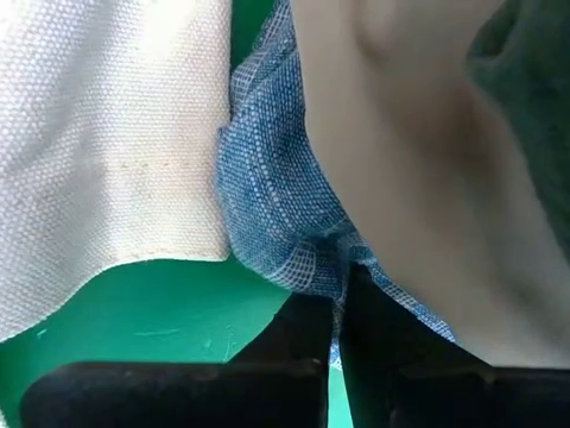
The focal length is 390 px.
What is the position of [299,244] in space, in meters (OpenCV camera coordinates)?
(0.003, 0.007, 0.091)

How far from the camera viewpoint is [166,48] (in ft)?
0.28

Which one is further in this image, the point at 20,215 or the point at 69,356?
the point at 69,356

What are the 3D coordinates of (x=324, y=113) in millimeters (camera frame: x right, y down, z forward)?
(9, -22, 83)

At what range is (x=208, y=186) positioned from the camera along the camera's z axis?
0.307 ft

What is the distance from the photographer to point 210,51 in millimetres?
88

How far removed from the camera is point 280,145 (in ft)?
0.28

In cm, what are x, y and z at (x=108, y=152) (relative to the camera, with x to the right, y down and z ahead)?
(-3.9, -1.4, 8.5)

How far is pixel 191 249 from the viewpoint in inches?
3.77

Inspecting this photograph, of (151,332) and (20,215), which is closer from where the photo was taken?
(20,215)

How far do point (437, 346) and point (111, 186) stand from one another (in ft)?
0.24

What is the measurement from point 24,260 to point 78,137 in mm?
27

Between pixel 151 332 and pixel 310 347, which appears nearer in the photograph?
pixel 310 347

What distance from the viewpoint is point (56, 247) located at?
0.08 m

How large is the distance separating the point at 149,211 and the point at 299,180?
37 millimetres

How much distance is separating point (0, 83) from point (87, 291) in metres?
0.05

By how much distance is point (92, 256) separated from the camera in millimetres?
86

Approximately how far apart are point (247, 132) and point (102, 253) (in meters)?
0.04

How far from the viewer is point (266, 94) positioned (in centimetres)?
8.4

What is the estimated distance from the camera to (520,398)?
0.03m
